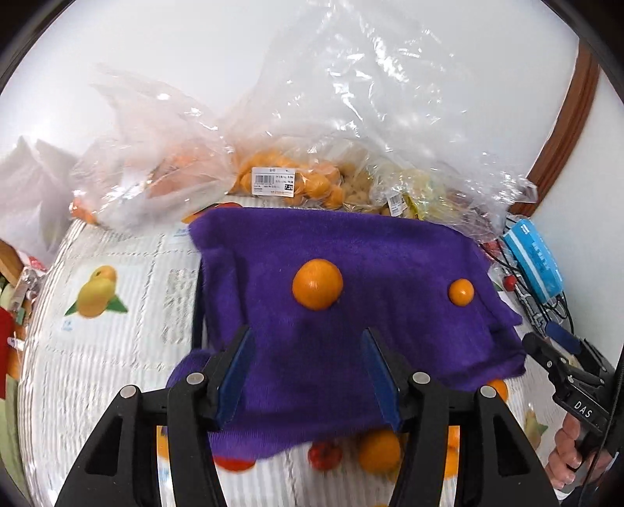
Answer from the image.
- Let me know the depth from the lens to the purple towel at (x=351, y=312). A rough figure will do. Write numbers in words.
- Twenty-two centimetres
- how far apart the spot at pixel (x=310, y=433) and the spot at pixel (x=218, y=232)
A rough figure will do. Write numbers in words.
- Nineteen centimetres
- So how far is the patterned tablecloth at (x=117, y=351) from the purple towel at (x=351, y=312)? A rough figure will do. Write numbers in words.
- Twenty-two centimetres
